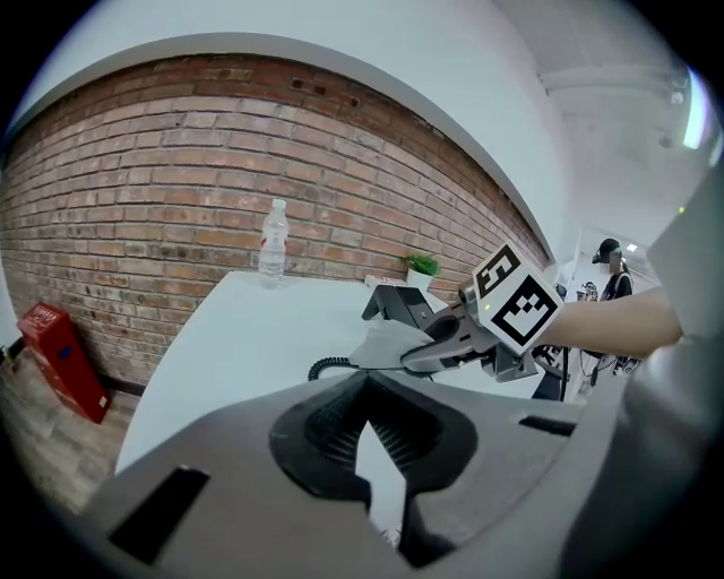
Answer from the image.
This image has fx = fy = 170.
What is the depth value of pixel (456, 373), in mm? 287 mm
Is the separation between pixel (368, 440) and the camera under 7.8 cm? no
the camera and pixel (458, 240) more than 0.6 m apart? yes
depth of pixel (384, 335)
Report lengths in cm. 22.8 cm
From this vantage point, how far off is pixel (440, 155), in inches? 23.3 in
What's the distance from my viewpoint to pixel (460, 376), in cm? 28.3 cm
